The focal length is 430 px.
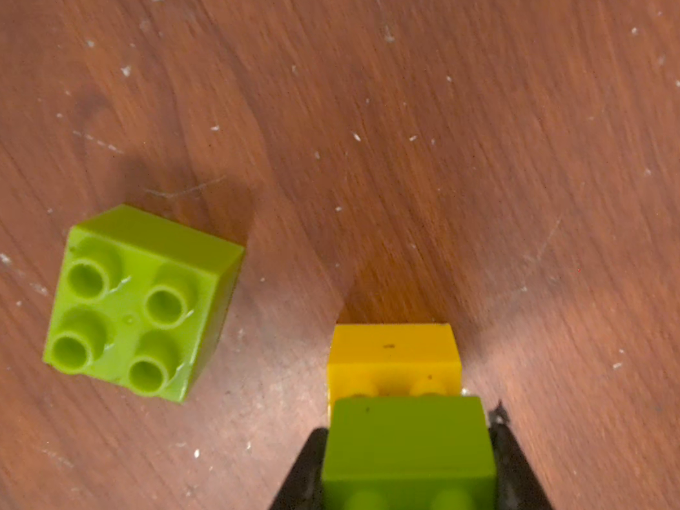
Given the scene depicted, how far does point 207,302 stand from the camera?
4.07 inches

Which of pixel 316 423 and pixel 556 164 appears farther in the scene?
pixel 316 423

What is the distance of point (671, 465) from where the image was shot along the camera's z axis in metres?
0.123

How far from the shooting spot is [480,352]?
0.119 m

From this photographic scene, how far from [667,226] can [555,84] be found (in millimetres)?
48

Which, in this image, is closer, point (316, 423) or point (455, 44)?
point (455, 44)

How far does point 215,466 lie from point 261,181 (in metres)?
0.079

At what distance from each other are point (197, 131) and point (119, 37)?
2.5 centimetres

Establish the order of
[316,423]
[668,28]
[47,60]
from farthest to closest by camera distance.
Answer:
[316,423] > [47,60] > [668,28]

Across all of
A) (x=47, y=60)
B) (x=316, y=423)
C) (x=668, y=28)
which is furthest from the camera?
(x=316, y=423)

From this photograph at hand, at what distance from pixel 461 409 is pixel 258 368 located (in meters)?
0.061

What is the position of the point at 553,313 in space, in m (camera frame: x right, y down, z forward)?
(0.059, 0.015, 0.113)

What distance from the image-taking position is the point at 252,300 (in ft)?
0.402

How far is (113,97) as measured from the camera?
0.365 ft

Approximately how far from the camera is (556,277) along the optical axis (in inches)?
4.33

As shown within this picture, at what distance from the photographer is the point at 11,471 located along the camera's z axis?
147mm

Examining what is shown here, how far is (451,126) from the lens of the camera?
10.2cm

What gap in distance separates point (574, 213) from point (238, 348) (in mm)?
96

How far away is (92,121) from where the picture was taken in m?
0.114

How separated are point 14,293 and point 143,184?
44mm

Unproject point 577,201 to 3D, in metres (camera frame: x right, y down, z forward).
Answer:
(0.062, -0.013, 0.103)

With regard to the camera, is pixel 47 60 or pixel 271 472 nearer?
pixel 47 60

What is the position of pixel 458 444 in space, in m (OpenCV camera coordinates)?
(0.022, 0.033, 0.081)
